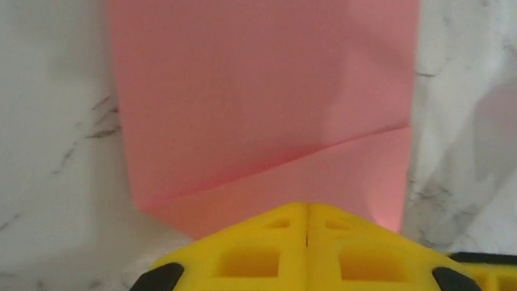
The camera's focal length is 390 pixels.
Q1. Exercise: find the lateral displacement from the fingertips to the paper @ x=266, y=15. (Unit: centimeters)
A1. 1.1 centimeters to the left, approximately.

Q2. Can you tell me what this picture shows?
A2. A close view from above of a folded pink sheet lying on a white surface with grey marbling, with yellow gripper parts at the bottom edge.

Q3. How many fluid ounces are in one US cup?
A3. 8 fluid ounces

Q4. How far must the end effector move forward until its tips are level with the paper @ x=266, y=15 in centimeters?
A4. Around 2.8 centimeters forward.

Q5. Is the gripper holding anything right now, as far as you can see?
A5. Nothing visibly held

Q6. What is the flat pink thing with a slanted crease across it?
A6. It looks like a folded piece of paper or cloth.

